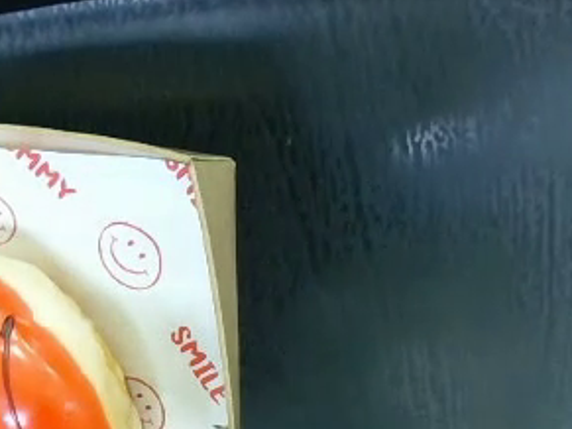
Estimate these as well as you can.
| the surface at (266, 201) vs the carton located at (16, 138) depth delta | 55 millimeters |
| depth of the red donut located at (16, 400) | 145 millimeters |
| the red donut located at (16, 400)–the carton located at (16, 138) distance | 58 millimeters |
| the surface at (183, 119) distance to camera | 195 millimeters |
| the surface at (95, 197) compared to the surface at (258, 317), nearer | the surface at (95, 197) |
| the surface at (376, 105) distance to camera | 193 millimeters |
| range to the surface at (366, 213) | 203 millimeters |
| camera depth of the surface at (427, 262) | 207 millimeters |
